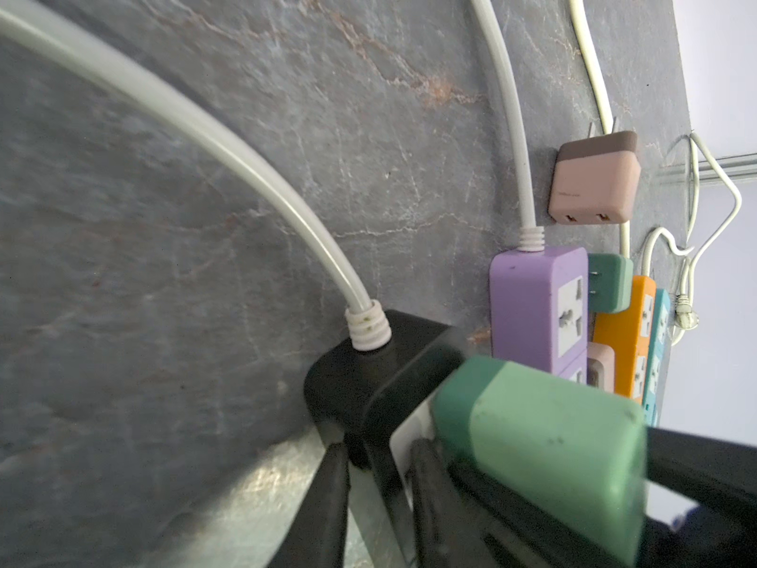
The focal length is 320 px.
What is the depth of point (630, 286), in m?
0.252
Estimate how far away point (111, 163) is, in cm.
7.1
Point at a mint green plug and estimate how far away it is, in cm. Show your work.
Position in the image: (554, 436)
Opposite edges: (523, 496), (593, 388)
Apparent size = √((593 − 523)² + (496 − 388)²) = 129 px
Actual size ≈ 3.0 cm
Depth = focal length × actual size ÷ apparent size = 320 × 3.0 ÷ 129 = 7.4 cm
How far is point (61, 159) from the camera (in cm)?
6.6
